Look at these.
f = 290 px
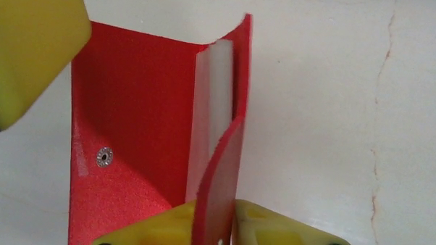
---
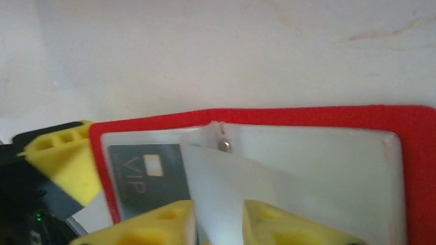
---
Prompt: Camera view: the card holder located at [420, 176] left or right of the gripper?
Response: right

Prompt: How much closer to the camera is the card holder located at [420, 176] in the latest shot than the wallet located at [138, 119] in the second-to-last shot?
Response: 1.9 inches

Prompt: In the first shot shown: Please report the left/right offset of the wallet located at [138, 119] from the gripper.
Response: left 1.5 inches

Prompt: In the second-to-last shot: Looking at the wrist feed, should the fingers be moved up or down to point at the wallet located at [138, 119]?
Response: up

